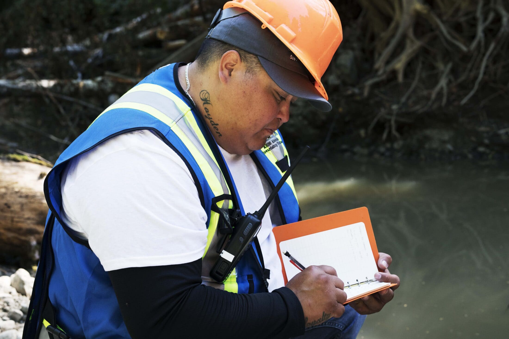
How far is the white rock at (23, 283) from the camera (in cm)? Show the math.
Opposite edges: (11, 274), (31, 295)
Actual size ≈ 14.7 cm
Apparent size = sqrt((31 - 11)^2 + (295 - 274)^2) = 29 px
Focal length ≈ 440 px
Depth = focal length * actual size / apparent size = 440 * 14.7 / 29 = 223.0 cm
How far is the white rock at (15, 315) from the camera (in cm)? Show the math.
Opposite edges: (7, 315), (23, 315)
Actual size ≈ 7.7 cm
Apparent size = 23 - 7 = 16 px
Depth = focal length * actual size / apparent size = 440 * 7.7 / 16 = 211.8 cm
